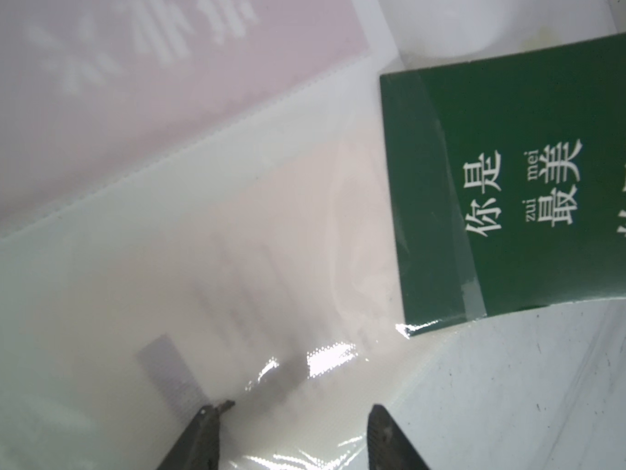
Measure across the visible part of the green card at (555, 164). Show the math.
Actual size ≈ 9.6 cm
Edges: (541, 50), (573, 300)
Size in pixels = √((573 - 541)² + (300 - 50)²) = 252 px
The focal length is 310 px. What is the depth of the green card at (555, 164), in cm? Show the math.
Distance from the camera = focal length × actual size / size in pixels = 310 × 9.6 / 252 = 11.8 cm
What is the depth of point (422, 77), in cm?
12.4
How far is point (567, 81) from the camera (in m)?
0.12
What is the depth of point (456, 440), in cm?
14.6
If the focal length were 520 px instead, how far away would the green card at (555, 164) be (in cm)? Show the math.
Distance from the camera = focal length × actual size / size in pixels = 520 × 9.6 / 252 = 19.8 cm
